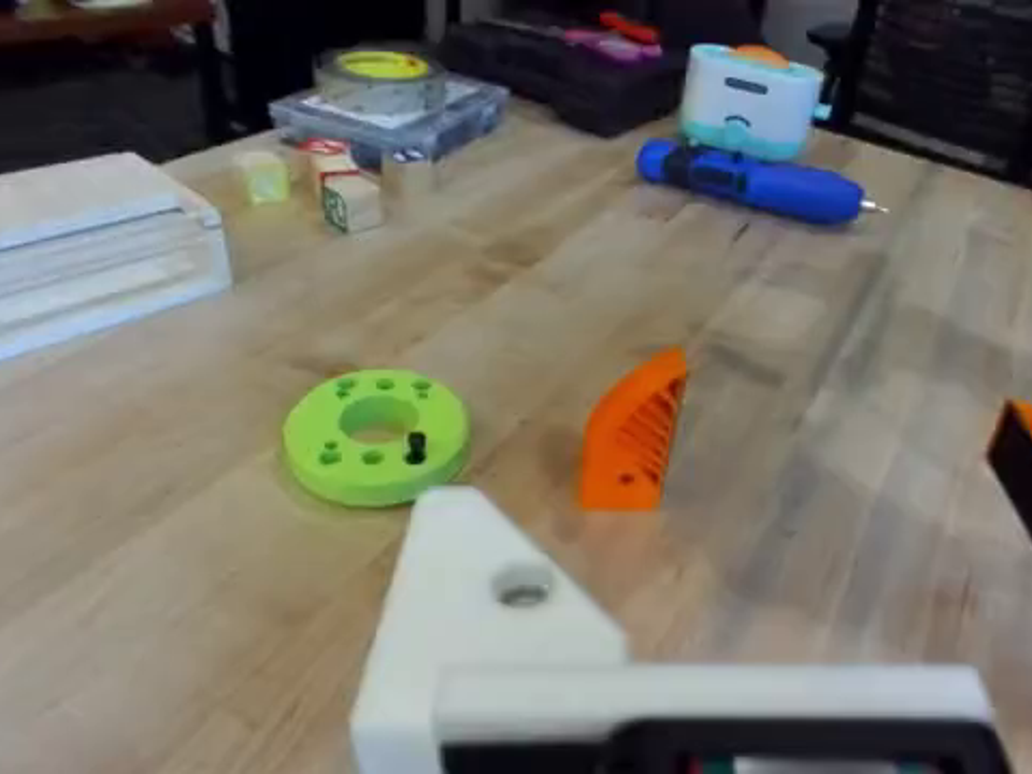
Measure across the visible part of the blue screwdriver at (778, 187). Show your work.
Physical size ~ 20.3 cm
Opposite edges: (639, 152), (860, 208)
Apparent size = sqrt((860 - 639)**2 + (208 - 152)**2) = 228 px
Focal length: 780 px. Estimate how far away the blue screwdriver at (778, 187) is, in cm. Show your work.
Distance from the camera = focal length * physical size / apparent size = 780 * 20.3 / 228 = 69.4 cm
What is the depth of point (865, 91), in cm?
180.0
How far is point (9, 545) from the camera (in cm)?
32.8
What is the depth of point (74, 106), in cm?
281.6
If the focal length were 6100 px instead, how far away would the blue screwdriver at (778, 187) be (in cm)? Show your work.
Distance from the camera = focal length * physical size / apparent size = 6100 * 20.3 / 228 = 543.1 cm
